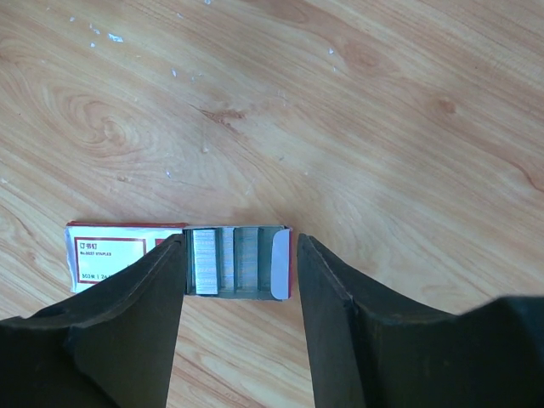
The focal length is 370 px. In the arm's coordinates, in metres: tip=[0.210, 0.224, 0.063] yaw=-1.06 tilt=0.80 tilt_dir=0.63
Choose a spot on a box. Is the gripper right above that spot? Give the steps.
Box: at (238, 254)
Where the gripper would land: (251, 227)
Offset right in the image ~ -0.007 m
Offset up in the image ~ -0.014 m
Image right, in the arm's axes = (cos(yaw), sin(yaw)) = (cos(-1.06), sin(-1.06)) = (0.489, -0.872)
Image up, in the arm's axes = (-sin(yaw), cos(yaw)) = (0.872, 0.489)
Move = offset right * image right + offset up * image up = -0.007 * (0.489, -0.872) + (-0.014) * (0.872, 0.489) = (-0.016, -0.001) m
Target = tip + move = (0.210, 0.224) + (-0.016, -0.001) = (0.194, 0.223) m
Distance to move = sqrt((-0.016)**2 + (-0.001)**2) = 0.016 m
Lined up (within 0.02 m)? 0.016 < 0.02, so yes
